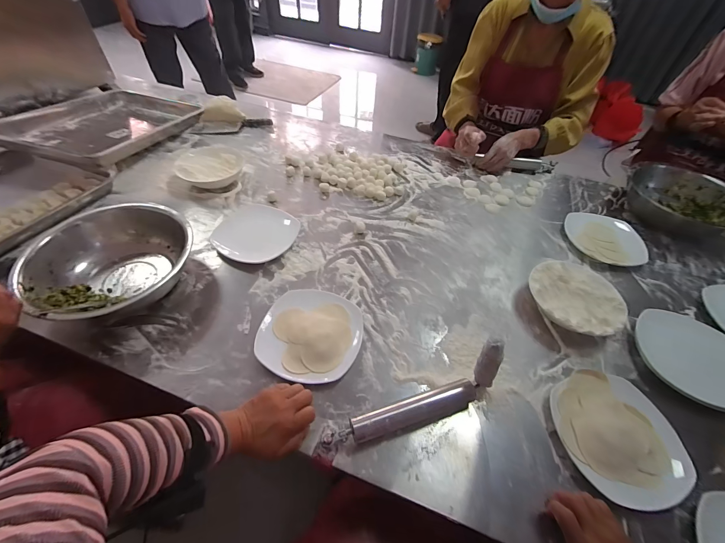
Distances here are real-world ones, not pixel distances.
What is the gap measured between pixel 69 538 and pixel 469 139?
3.363 ft

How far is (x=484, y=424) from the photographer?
1.671 feet

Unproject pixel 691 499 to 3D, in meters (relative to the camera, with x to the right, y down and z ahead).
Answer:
(0.476, 0.331, 0.462)

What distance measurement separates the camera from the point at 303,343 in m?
0.56

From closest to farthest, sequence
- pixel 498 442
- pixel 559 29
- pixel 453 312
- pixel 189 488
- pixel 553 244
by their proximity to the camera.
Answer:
pixel 189 488
pixel 498 442
pixel 453 312
pixel 553 244
pixel 559 29

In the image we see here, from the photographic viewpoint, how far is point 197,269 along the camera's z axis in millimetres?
685

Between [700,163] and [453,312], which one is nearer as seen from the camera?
[453,312]

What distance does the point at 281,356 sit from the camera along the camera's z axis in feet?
1.79

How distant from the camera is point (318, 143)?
1051 millimetres

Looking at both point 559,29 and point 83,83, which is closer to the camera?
point 559,29

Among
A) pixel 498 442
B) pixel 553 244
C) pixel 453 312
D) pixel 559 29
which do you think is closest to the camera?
pixel 498 442

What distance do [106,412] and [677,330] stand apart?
3.981ft

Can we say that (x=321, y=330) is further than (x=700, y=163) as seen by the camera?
No

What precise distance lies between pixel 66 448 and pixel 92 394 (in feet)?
1.52

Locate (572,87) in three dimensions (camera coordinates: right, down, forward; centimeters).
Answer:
(63.1, -55.3, 95.6)

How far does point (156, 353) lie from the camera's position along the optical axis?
55.3 centimetres

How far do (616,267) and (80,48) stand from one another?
1.68 m

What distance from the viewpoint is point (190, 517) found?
0.88m

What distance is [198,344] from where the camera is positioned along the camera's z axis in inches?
22.35

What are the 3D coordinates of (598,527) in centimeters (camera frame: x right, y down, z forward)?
(29.5, 32.0, 39.8)

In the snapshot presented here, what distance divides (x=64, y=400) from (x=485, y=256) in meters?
0.87

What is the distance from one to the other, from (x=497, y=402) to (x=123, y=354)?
64.3cm

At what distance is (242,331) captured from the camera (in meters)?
0.59
